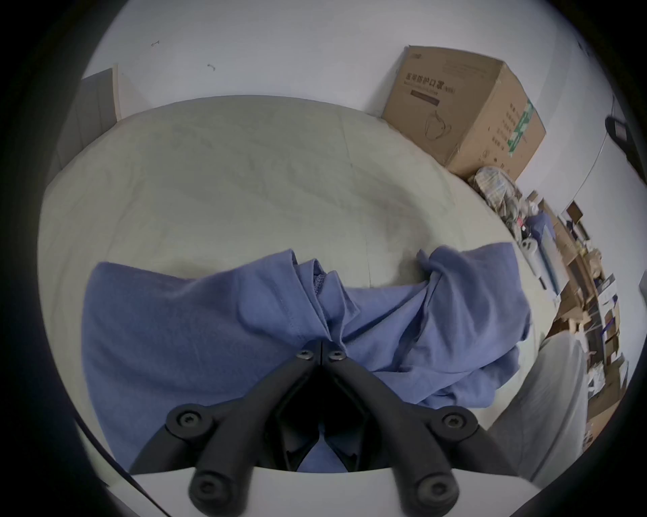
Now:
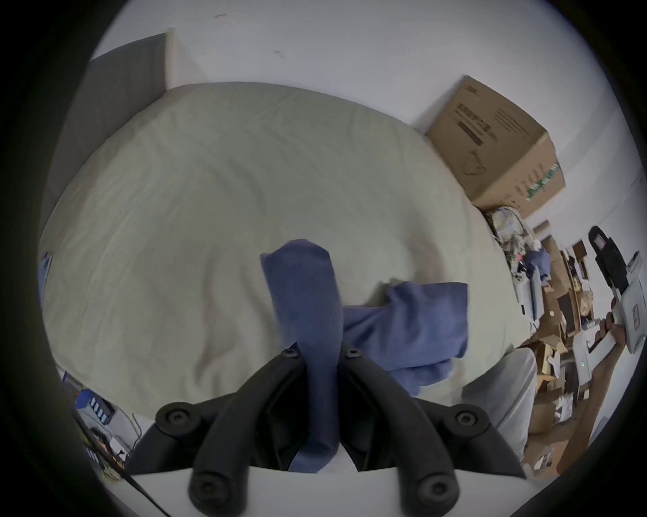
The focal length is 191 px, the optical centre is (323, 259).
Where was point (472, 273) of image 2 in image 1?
[468, 239]
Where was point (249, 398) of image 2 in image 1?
on the gripper
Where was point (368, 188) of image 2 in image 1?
[279, 151]
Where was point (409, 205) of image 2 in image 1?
[345, 163]
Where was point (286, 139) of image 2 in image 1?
[192, 131]
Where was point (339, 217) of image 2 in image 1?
[217, 184]
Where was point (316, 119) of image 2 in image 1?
[238, 112]
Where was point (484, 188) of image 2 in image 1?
[456, 148]
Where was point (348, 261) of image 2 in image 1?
[210, 235]
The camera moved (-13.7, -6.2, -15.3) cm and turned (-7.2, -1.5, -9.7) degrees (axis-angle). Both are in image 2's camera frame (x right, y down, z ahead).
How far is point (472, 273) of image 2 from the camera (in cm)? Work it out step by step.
In image 1: (468, 239)
Lens distortion: too large to triangulate
Depth by eye ≈ 41.7 cm
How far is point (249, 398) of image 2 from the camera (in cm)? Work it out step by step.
In image 1: it moves with the camera, so can't triangulate
Depth by eye ≈ 5.4 cm
